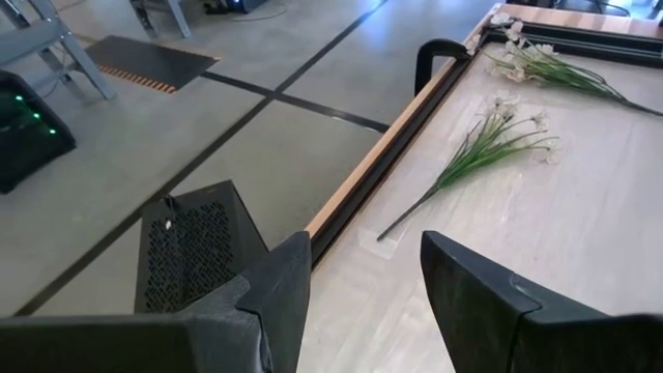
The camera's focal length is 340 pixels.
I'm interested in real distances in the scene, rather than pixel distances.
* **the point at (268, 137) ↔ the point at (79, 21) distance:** 3.4 m
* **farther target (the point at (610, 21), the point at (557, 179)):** The point at (610, 21)
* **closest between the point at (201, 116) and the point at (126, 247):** The point at (126, 247)
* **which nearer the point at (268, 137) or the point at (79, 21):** The point at (268, 137)
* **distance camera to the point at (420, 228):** 0.4 m
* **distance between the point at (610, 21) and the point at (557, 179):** 0.5 m
